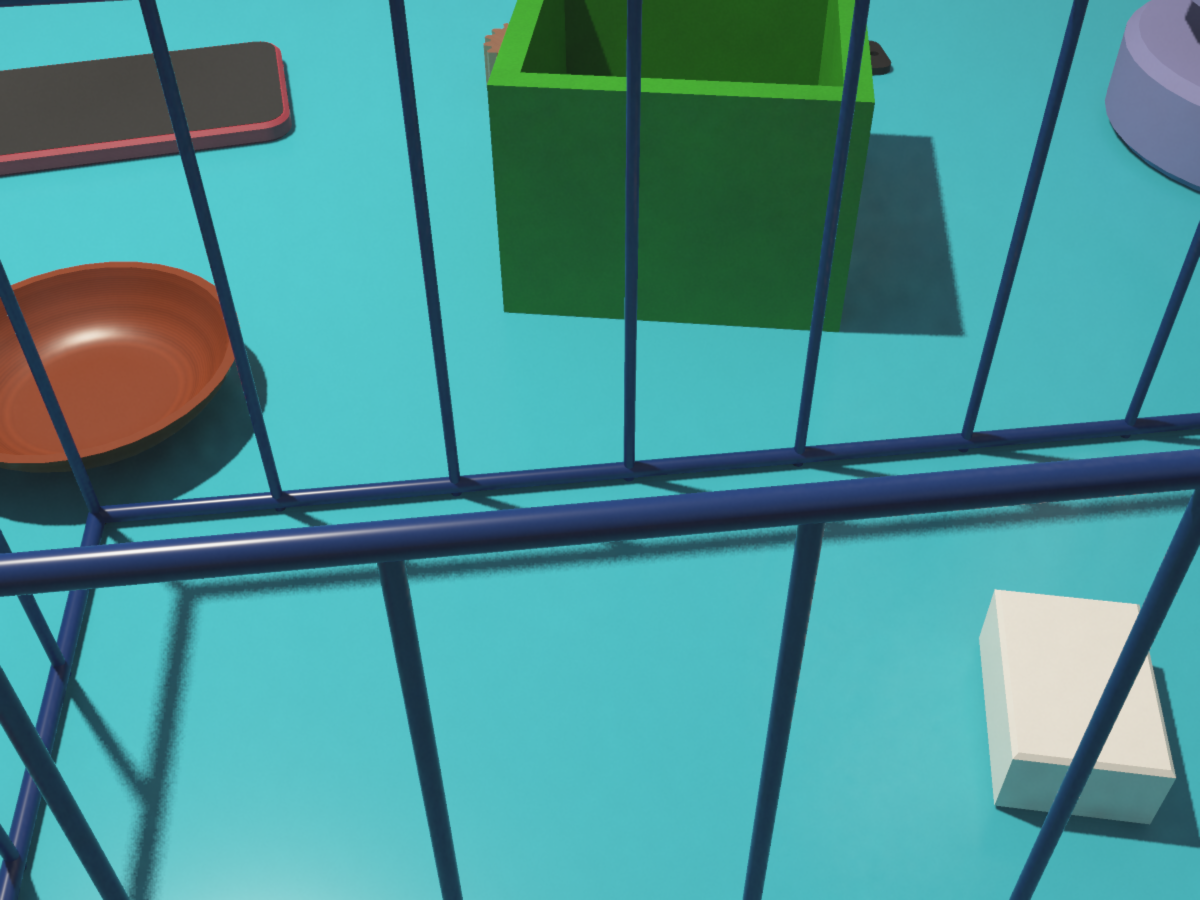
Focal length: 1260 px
(1) Is the bowl @ <109, 361> or the block @ <1056, 701> the nearer one? Use a full sentence.
Solution: Between the bowl @ <109, 361> and the block @ <1056, 701>, the one closer to the camera is the block.
(2) Pixel <103, 894> and the block @ <1056, 701>: distance? Use a full sentence.
Solution: The distance separating pixel <103, 894> and the block @ <1056, 701> is roughly 189 mm.
(3) What distance is the bin @ <698, 159> from the camera at? Use a full sentence.
Solution: The scene depth at the bin @ <698, 159> is 354 mm.
(4) Determine whether pixel <61, 535> is located at a distance greater than 100 mm from the camera. True or false?
Solution: True
(5) I'd like the distance from the camera to pixel <677, 717>. Use a full sentence.
Solution: The z-distance from the camera to pixel <677, 717> is 288 mm.
(6) How far apart are the bin @ <698, 159> and the bowl @ <109, 361> in real space, point to point? Use a full sentence.
Solution: The bin @ <698, 159> and the bowl @ <109, 361> sit about 184 mm from each other.
(7) I'm checking: pixel <794, 584> further than 70 mm from the camera? True or false?
Solution: True
